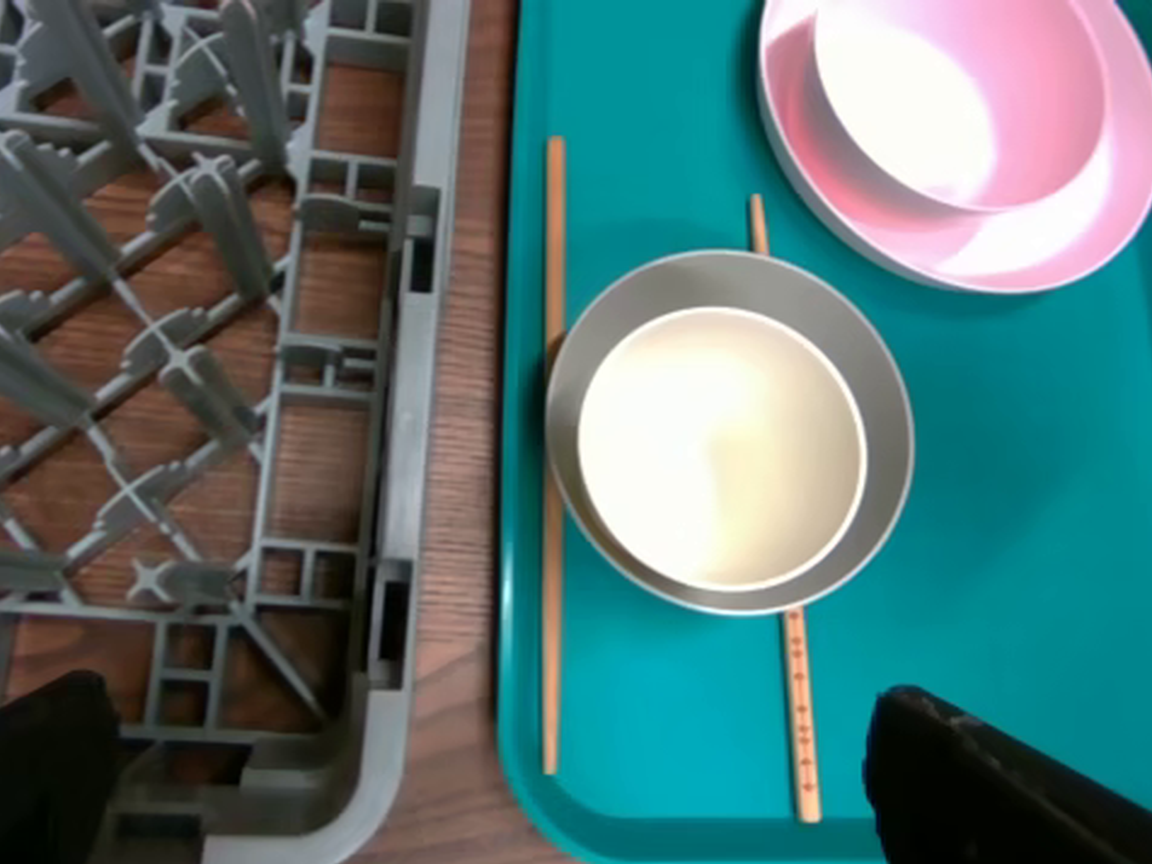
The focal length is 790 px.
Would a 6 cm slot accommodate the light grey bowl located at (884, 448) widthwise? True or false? false
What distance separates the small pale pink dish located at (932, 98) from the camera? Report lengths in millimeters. 346 mm
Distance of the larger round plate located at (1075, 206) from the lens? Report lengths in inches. 13.4 in
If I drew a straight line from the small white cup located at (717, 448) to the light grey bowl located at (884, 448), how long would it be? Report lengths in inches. 3.0 in
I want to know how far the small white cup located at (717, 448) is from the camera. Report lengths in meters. 0.215 m
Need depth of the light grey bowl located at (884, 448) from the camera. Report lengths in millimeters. 254 mm
